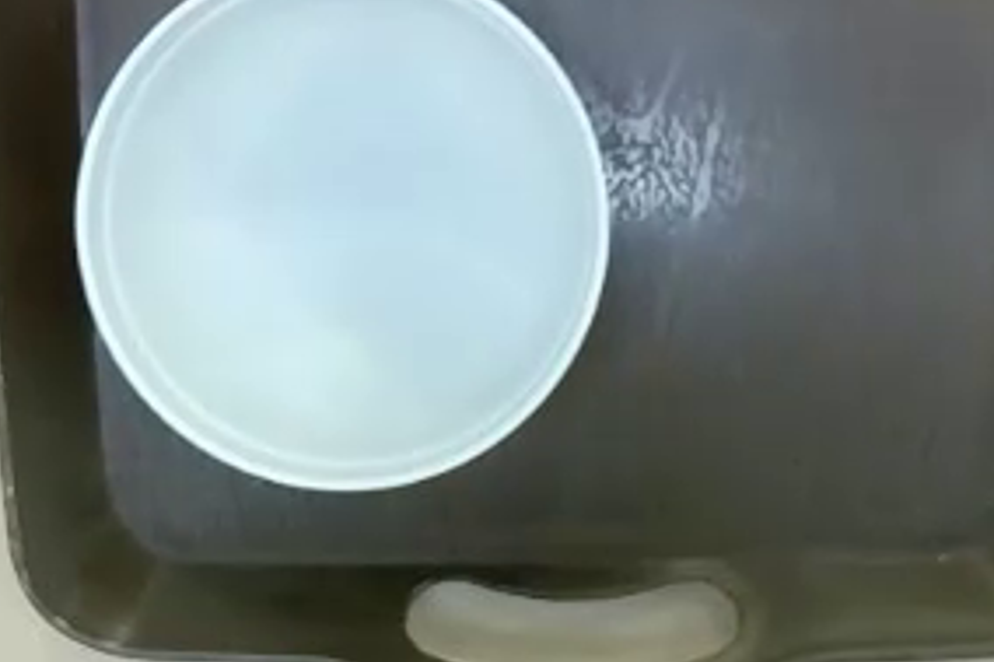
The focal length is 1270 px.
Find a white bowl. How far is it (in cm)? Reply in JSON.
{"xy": [337, 180], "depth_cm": 30.3}
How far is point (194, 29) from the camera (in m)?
0.261
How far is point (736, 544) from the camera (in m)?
0.324
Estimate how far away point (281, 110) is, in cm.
29.2
